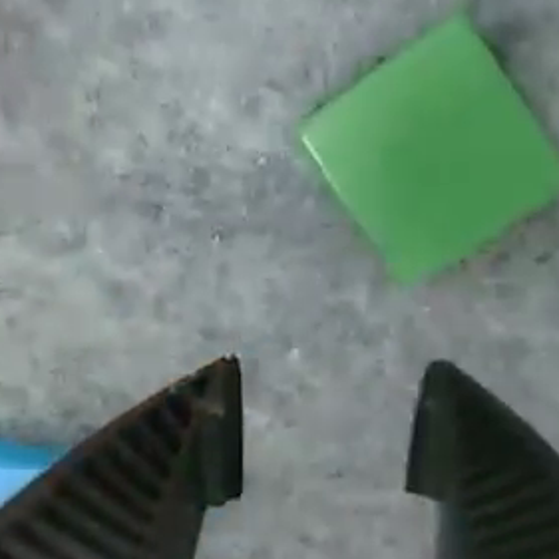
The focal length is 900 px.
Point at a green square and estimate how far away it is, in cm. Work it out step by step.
Location: (432, 144)
Opposite edges: (349, 213), (521, 94)
Apparent span = √((521 - 349)² + (213 - 94)²) = 209 px
True span ≈ 3.5 cm
Depth = focal length · true span / apparent span = 900 · 3.5 / 209 = 15.1 cm
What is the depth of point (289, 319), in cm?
17.6
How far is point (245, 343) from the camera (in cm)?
17.8
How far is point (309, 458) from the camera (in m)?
0.186
